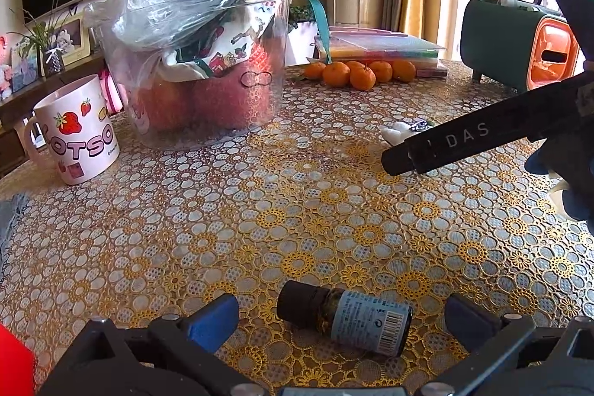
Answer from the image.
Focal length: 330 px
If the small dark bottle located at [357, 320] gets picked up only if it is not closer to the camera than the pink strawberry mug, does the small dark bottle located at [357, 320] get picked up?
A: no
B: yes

A: no

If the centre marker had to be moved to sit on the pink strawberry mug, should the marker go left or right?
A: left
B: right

A: left

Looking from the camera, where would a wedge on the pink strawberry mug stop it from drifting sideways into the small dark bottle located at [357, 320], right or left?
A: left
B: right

B: right

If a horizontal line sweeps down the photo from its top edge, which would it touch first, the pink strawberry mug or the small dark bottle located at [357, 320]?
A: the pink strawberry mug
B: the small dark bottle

A: the pink strawberry mug

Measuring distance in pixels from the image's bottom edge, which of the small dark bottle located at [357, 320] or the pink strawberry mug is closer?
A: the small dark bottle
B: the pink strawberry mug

A: the small dark bottle

